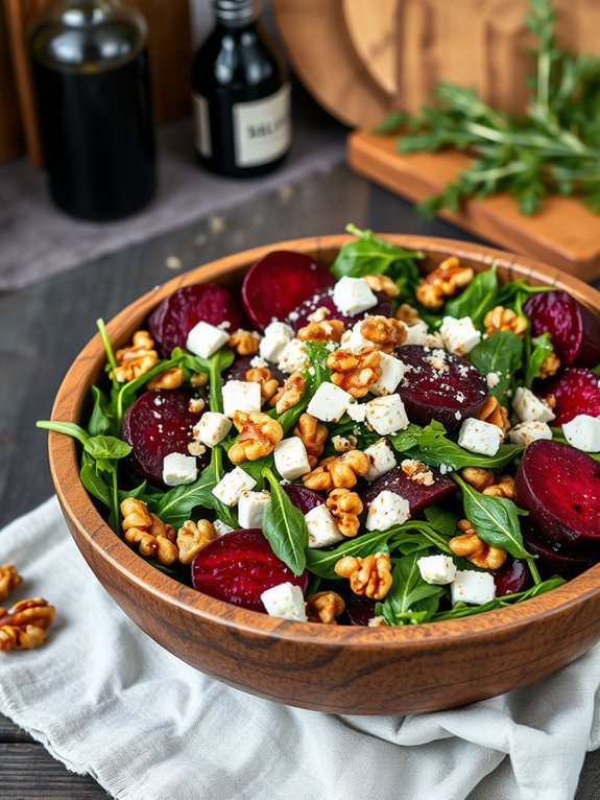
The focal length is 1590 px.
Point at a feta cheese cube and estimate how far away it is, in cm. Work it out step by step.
Pixel: (387, 511)
Opposite edges: (366, 523), (407, 500)
Apparent span = √((407 − 366)² + (523 − 500)²) = 47 px
Physical span ≈ 2.2 cm
Distance from the camera = focal length × physical span / apparent span = 1590 × 2.2 / 47 = 74.4 cm
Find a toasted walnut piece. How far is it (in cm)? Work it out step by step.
Pixel: (148, 532)
Opposite edges: (122, 502), (174, 562)
Apparent span = √((174 − 122)² + (562 − 502)²) = 79 px
Physical span ≈ 3.9 cm
Distance from the camera = focal length × physical span / apparent span = 1590 × 3.9 / 79 = 78.5 cm
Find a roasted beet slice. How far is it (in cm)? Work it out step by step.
Pixel: (241, 569)
Opposite edges: (192, 565), (307, 574)
Apparent span = √((307 − 192)² + (574 − 565)²) = 115 px
Physical span ≈ 5.5 cm
Distance from the camera = focal length × physical span / apparent span = 1590 × 5.5 / 115 = 76.0 cm
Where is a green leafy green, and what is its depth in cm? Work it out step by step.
Pixel: (285, 526)
Opposite edges: (267, 467), (298, 574)
Apparent span = √((298 − 267)² + (574 − 467)²) = 111 px
Physical span ≈ 5.3 cm
Distance from the camera = focal length × physical span / apparent span = 1590 × 5.3 / 111 = 75.9 cm
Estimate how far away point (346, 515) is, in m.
0.76
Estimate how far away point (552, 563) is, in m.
0.77
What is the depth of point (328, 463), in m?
0.79
